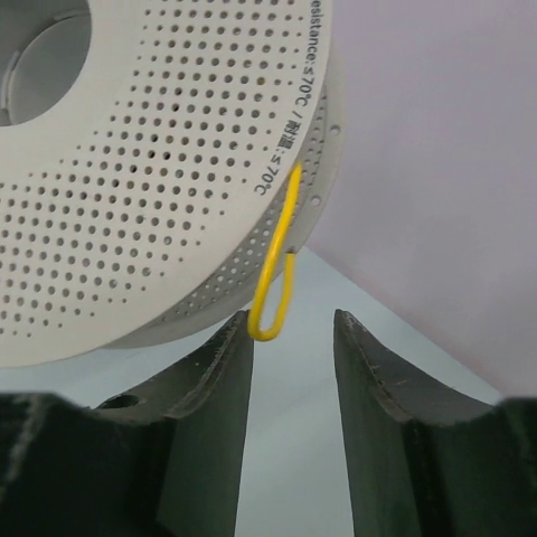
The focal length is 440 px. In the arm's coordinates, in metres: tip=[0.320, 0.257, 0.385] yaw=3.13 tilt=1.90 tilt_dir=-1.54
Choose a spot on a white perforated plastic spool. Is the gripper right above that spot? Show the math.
White perforated plastic spool: at (103, 185)
Spot straight below the gripper: (292, 321)
Error right in the picture: about -0.058 m
Error up in the picture: about 0.000 m
Picture right, in the arm's axes = (cos(yaw), sin(yaw)) = (cos(3.13), sin(3.13)) = (-1.000, 0.012)
Picture up, in the arm's axes = (-sin(yaw), cos(yaw)) = (-0.012, -1.000)
Move = error right * picture right + error up * picture up = -0.058 * (-1.000, 0.012) + 0.000 * (-0.012, -1.000) = (0.058, -0.001) m
Target = tip + move = (0.320, 0.257) + (0.058, -0.001) = (0.378, 0.256) m
Distance to move = sqrt(0.058^2 + (-0.001)^2) = 0.058 m
Lined up (within 0.02 m)? 0.058 >= 0.02, so no
